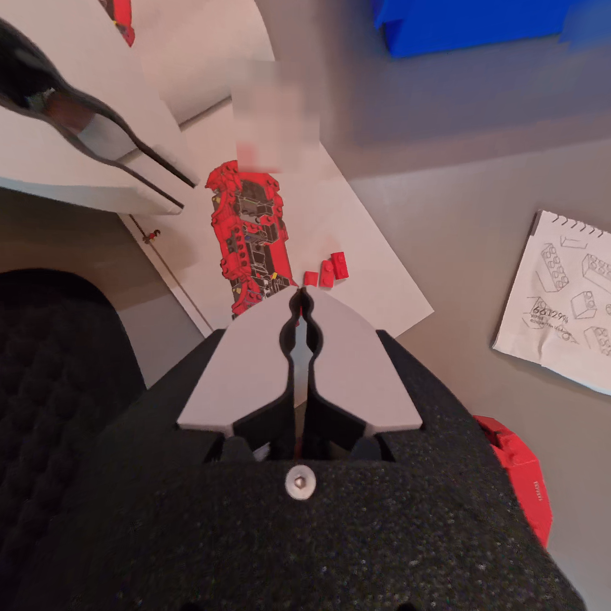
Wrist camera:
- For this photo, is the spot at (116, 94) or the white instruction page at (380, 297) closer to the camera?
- The spot at (116, 94).
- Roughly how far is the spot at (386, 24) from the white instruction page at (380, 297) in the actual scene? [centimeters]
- Roughly 16.3 centimeters.
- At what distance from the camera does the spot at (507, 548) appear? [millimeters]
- Roughly 42 millimeters.
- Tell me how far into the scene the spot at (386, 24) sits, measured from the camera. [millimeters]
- Roughly 152 millimeters.
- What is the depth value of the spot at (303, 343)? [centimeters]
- Roughly 16.0 centimeters.
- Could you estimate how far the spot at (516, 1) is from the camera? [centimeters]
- Roughly 13.4 centimeters.
